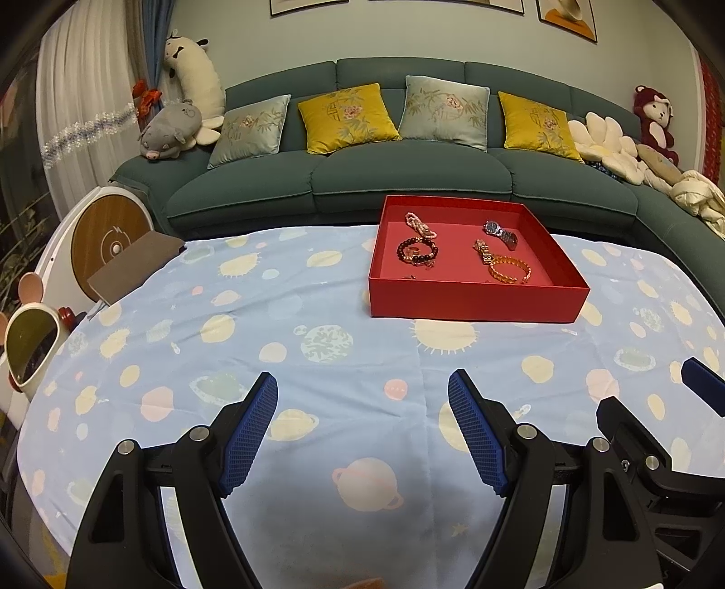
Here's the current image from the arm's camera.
- How far away does the point at (519,158) sit from the point where this was shot (centimeters)? Return JSON.
- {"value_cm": 89.8}
- How much extra distance from the camera does the point at (559,237) have compared with the point at (268,501) (centimeters)? Return JSON.
- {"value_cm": 25.0}
- Need the farther of the point at (323,272) and the point at (428,338) from the camera. Return JSON.
- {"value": "point at (323,272)"}
- Distance of the point at (146,419) from the lens (centimeters)? Return JSON.
- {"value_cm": 20.4}
- Next, the distance between the point at (256,77) and the point at (146,419). Give it in centimeters. Return JSON.
- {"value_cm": 189.8}
- What depth would a depth sensor at the camera report for the point at (256,77) (centimeters)? Return JSON.
- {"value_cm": 122.6}
- So how far is the point at (559,237) from the point at (519,158) (centimeters)? Return JSON.
- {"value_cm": 73.3}
